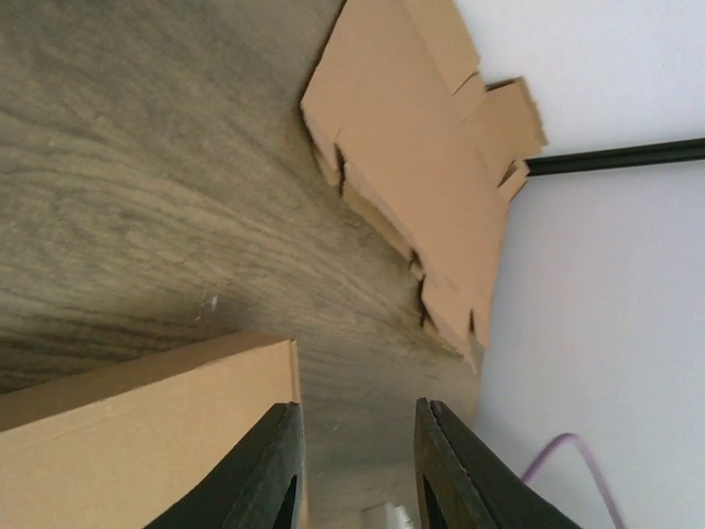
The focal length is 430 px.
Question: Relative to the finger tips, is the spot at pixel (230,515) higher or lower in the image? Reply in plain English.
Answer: The spot at pixel (230,515) is lower in the image.

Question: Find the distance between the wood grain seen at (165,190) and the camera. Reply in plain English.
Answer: I'd say 12 in.

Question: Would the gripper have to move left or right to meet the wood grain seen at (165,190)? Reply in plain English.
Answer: Going by the photo, left.

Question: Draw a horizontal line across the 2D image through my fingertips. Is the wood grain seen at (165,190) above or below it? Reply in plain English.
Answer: The wood grain seen at (165,190) appears above the fingertips in the 2D image.

